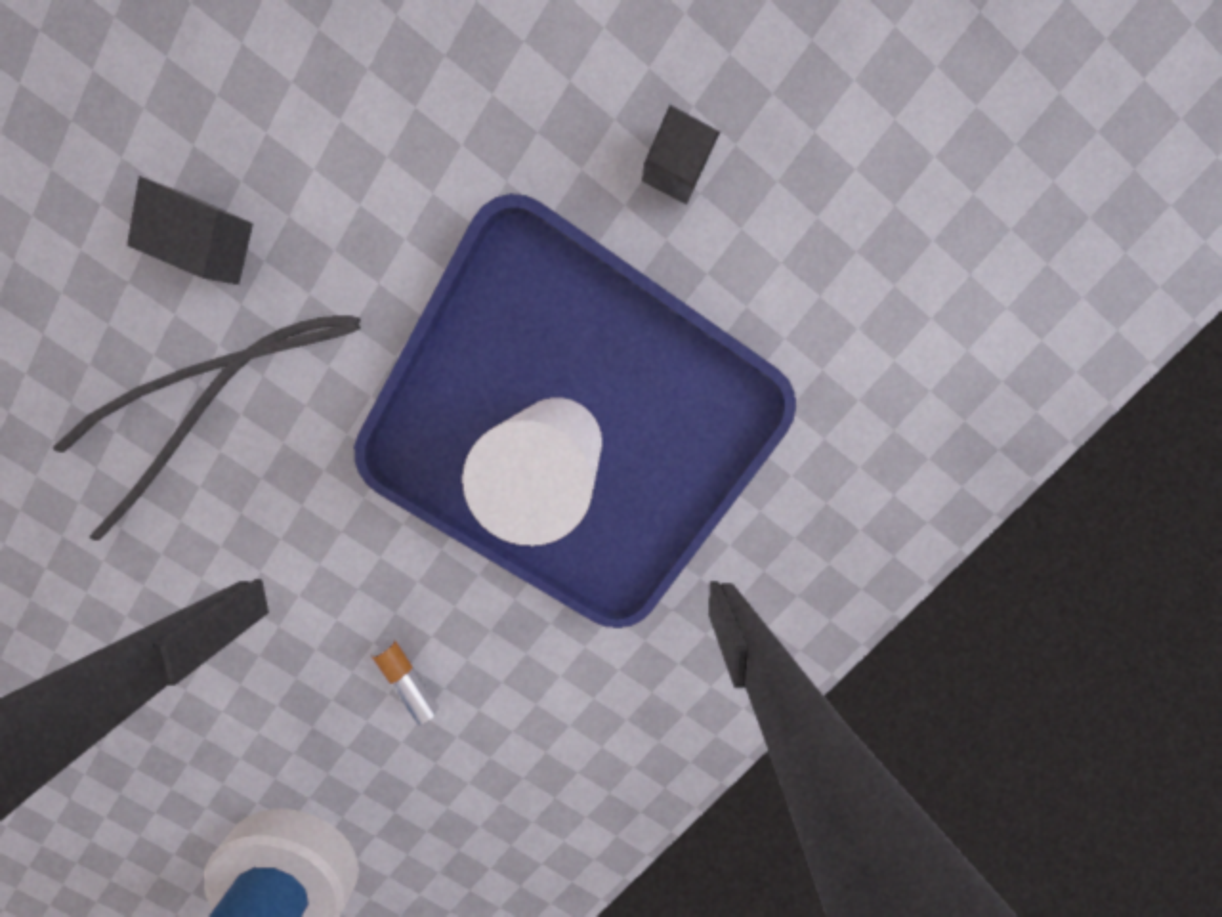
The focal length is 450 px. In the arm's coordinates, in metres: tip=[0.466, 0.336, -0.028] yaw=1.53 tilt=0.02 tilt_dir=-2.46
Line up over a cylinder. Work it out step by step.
Cylinder: at (535, 472)
Spot straight below the gripper: (536, 506)
Error right in the image ≈ 0.001 m
Error up in the image ≈ 0.012 m
Image right, in the arm's axes = (cos(yaw), sin(yaw)) = (cos(1.53), sin(1.53)) = (0.041, 0.999)
Image up, in the arm's axes = (-sin(yaw), cos(yaw)) = (-0.999, 0.041)
Move = error right * image right + error up * image up = 0.001 * (0.041, 0.999) + 0.012 * (-0.999, 0.041) = (-0.012, 0.001) m
Target = tip + move = (0.466, 0.336) + (-0.012, 0.001) = (0.454, 0.337) m
Distance to move = sqrt((-0.012)^2 + 0.001^2) = 0.012 m
Already lined up (within 0.02 m)? 0.012 < 0.02, so yes
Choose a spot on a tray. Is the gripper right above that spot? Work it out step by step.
Tray: at (600, 356)
Spot straight below the gripper: (536, 506)
Error right in the image ≈ 0.019 m
Error up in the image ≈ 0.051 m
Image right, in the arm's axes = (cos(yaw), sin(yaw)) = (cos(1.53), sin(1.53)) = (0.041, 0.999)
Image up, in the arm's axes = (-sin(yaw), cos(yaw)) = (-0.999, 0.041)
Move = error right * image right + error up * image up = 0.019 * (0.041, 0.999) + 0.051 * (-0.999, 0.041) = (-0.050, 0.021) m
Target = tip + move = (0.466, 0.336) + (-0.050, 0.021) = (0.416, 0.357) m
Distance to move = sqrt((-0.050)^2 + 0.021^2) = 0.054 m
Lined up (within 0.02 m)? 0.054 >= 0.02, so no
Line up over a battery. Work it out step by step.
Battery: at (405, 682)
Spot straight below the gripper: (536, 506)
Error right in the image ≈ -0.093 m
Error up in the image ≈ -0.131 m
Image right, in the arm's axes = (cos(yaw), sin(yaw)) = (cos(1.53), sin(1.53)) = (0.041, 0.999)
Image up, in the arm's axes = (-sin(yaw), cos(yaw)) = (-0.999, 0.041)
Move = error right * image right + error up * image up = -0.093 * (0.041, 0.999) + (-0.131) * (-0.999, 0.041) = (0.127, -0.098) m
Target = tip + move = (0.466, 0.336) + (0.127, -0.098) = (0.593, 0.238) m
Distance to move = sqrt(0.127^2 + (-0.098)^2) = 0.160 m
Already lined up (within 0.02 m)? 0.160 >= 0.02, so no
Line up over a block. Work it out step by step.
Block: at (188, 232)
Spot straight below the gripper: (536, 506)
Error right in the image ≈ -0.162 m
Error up in the image ≈ 0.104 m
Image right, in the arm's axes = (cos(yaw), sin(yaw)) = (cos(1.53), sin(1.53)) = (0.041, 0.999)
Image up, in the arm's axes = (-sin(yaw), cos(yaw)) = (-0.999, 0.041)
Move = error right * image right + error up * image up = -0.162 * (0.041, 0.999) + 0.104 * (-0.999, 0.041) = (-0.111, -0.158) m
Target = tip + move = (0.466, 0.336) + (-0.111, -0.158) = (0.355, 0.178) m
Distance to move = sqrt((-0.111)^2 + (-0.158)^2) = 0.193 m
Already lined up (within 0.02 m)? 0.193 >= 0.02, so no
